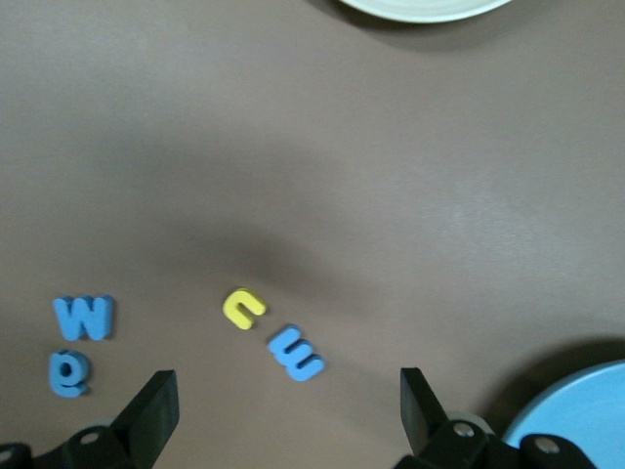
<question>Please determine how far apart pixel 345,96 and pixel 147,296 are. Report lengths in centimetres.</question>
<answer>~19.3 centimetres</answer>
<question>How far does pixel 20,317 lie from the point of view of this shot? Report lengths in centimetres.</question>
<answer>~27.5 centimetres</answer>
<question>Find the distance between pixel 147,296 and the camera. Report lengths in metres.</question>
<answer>~0.268 metres</answer>
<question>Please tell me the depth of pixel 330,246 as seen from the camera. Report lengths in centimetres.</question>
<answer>~25.5 centimetres</answer>
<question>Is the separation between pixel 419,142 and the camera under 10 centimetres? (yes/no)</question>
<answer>No</answer>
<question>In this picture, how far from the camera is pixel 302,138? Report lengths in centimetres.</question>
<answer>~24.7 centimetres</answer>
